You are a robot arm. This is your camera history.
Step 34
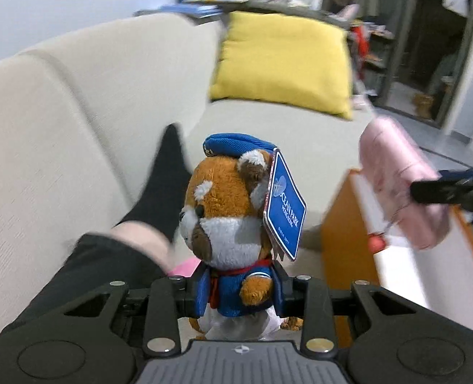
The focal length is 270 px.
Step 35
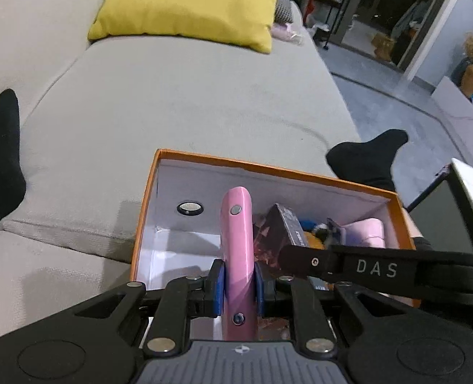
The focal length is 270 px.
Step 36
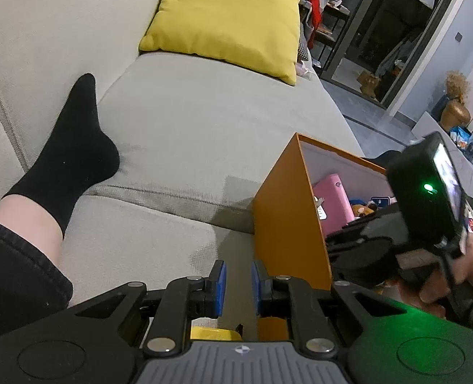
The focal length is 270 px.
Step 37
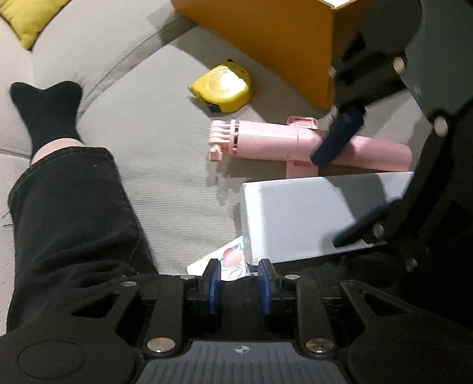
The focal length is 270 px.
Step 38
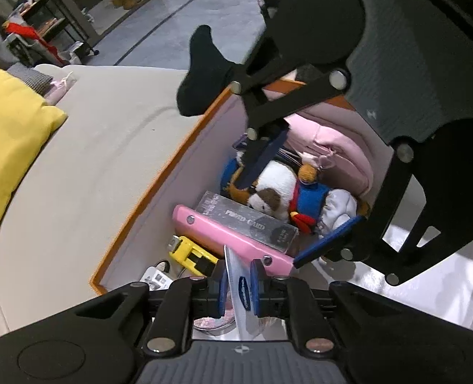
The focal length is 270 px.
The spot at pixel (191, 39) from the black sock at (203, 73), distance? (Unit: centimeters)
Roughly 11.7 cm in a straight line.

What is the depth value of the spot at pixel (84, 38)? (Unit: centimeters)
I'd estimate 166.2 cm.

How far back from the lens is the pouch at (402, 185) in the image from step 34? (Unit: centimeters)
It's about 18.5 cm away.

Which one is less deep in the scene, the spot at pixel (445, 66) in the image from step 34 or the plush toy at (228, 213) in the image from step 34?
The plush toy at (228, 213) in the image from step 34, I think.

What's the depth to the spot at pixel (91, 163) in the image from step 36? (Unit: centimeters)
Maybe 29.9 cm.

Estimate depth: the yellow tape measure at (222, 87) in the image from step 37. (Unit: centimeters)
I'd estimate 24.4 cm.

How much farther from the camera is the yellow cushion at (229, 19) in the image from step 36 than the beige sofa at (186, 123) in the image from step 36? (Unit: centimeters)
My estimate is 20.7 cm.

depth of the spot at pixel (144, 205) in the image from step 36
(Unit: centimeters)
It's 31.7 cm away.

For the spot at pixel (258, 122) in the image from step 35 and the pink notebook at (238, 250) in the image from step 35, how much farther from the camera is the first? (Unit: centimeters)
Approximately 27.0 cm.

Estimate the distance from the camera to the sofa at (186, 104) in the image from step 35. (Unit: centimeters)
Roughly 39.0 cm from the viewpoint.

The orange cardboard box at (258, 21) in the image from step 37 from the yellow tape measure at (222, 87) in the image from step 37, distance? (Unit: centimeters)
I get 7.2 cm.

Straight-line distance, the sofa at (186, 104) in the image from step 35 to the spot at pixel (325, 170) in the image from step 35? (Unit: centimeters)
Looks like 23.1 cm.

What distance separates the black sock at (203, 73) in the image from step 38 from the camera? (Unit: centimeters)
The depth is 38.0 cm.

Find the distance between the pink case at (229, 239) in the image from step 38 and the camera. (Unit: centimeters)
It's about 18.9 cm away.

